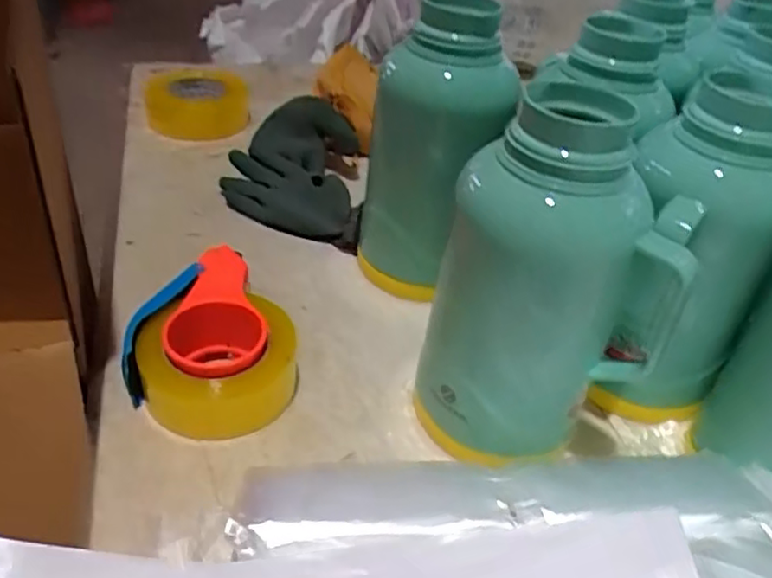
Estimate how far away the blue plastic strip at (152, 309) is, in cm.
54.1
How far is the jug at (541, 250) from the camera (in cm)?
45.4
